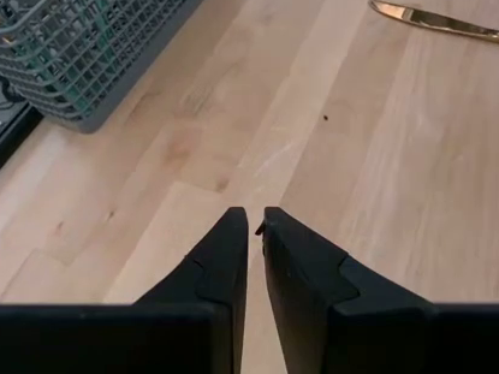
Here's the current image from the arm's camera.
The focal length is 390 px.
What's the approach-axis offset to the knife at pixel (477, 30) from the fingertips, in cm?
24.8 cm
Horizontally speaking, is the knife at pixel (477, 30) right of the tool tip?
Yes
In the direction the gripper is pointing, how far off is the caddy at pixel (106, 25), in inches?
12.1 in
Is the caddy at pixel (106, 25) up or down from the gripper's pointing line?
Up
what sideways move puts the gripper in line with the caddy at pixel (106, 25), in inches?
4.7 in to the left
